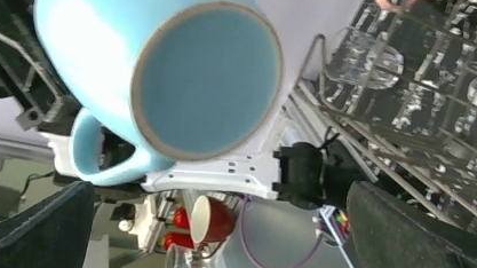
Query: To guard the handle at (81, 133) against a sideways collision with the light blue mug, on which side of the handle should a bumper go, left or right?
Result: Right
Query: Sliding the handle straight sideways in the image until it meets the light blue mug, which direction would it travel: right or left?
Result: Right
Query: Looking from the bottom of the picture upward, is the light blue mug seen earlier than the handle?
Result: No
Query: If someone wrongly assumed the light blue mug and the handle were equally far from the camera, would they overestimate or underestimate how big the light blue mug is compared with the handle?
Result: Overestimate
